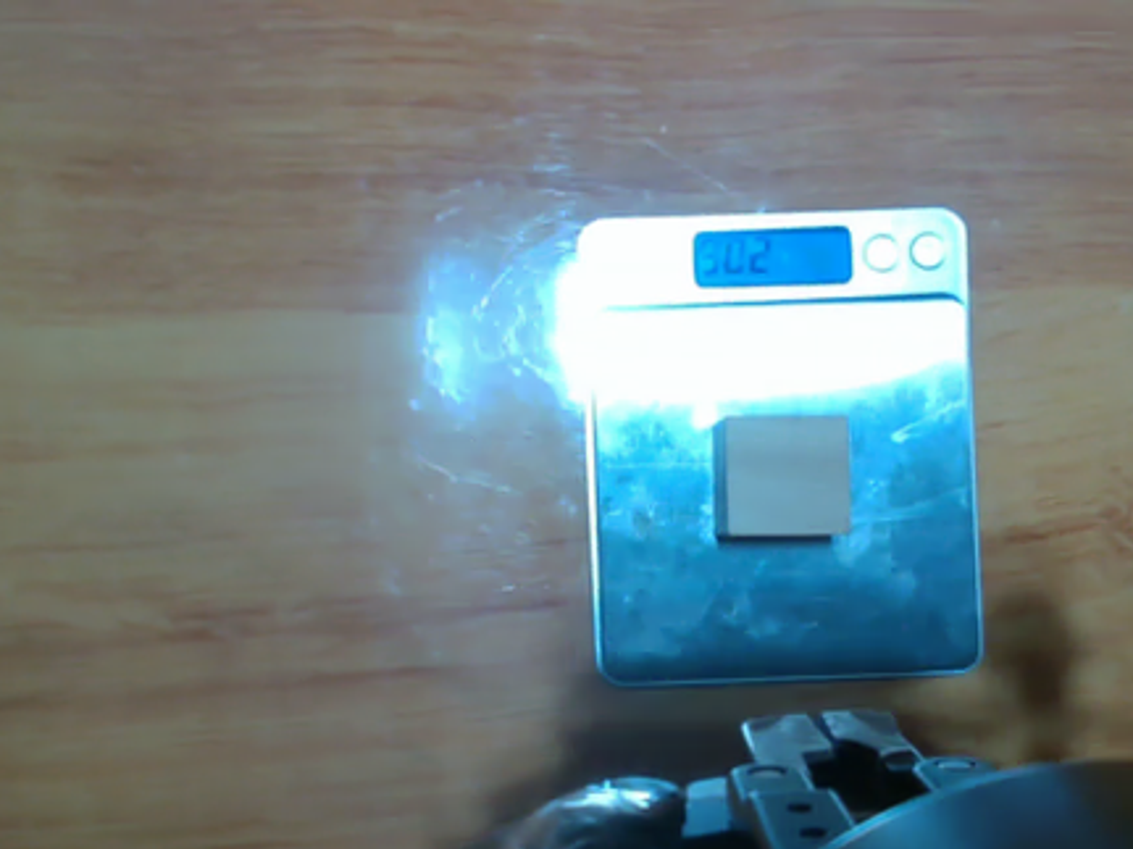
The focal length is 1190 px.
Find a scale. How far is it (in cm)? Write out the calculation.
Location: (661, 592)
Edges: (761, 213), (779, 680)
Size in pixels = √((779 - 761)² + (680 - 213)²) = 467 px
True size ≈ 12.7 cm
Distance from the camera = focal length · true size / size in pixels = 1190 · 12.7 / 467 = 32.4 cm
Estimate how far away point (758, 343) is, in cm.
32.1
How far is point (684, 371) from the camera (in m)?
0.32
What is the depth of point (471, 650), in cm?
33.1
